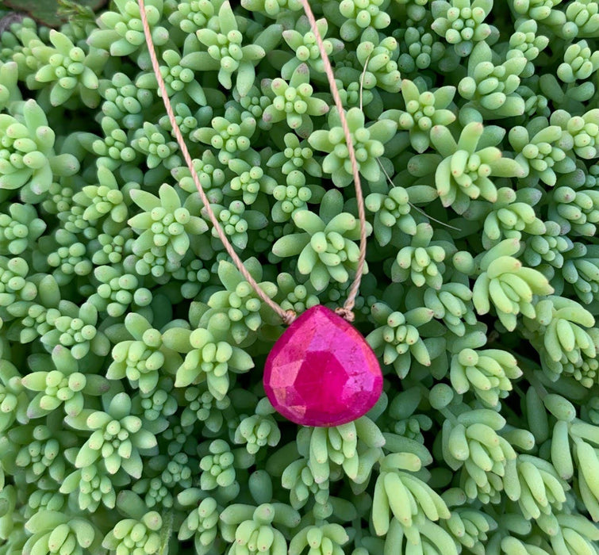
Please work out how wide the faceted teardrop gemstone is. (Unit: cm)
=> I'd say 1.5 centimetres.
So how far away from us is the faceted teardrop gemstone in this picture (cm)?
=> It's roughly 12.0 centimetres from the lens.
